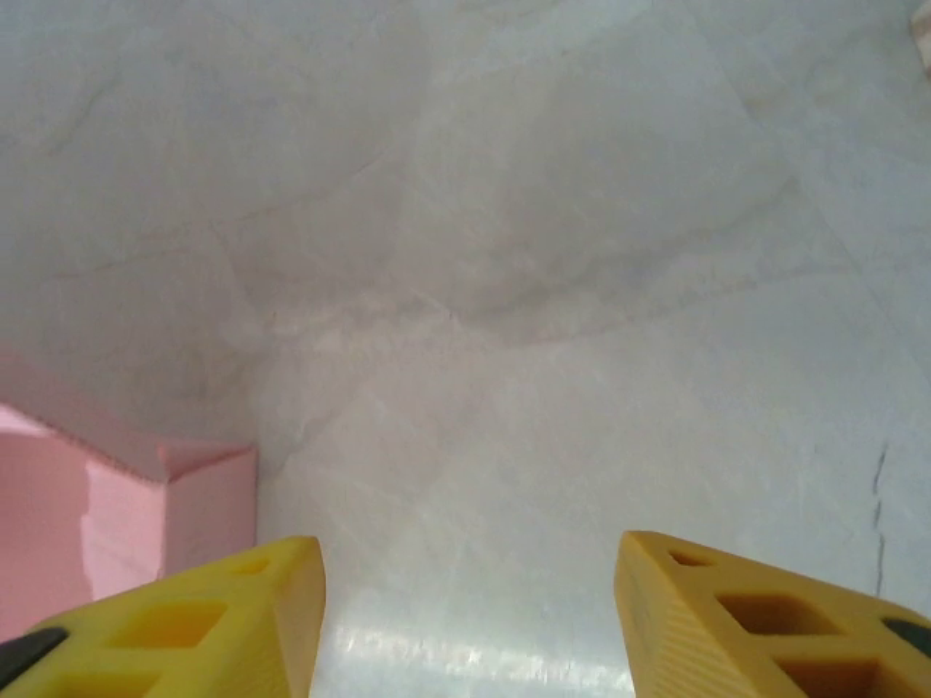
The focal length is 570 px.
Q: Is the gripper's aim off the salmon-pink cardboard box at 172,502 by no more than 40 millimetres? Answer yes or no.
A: no
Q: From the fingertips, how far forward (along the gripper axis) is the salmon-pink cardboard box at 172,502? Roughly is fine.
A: 44 millimetres
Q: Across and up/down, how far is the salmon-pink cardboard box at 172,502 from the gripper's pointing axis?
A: left 75 millimetres, down 26 millimetres
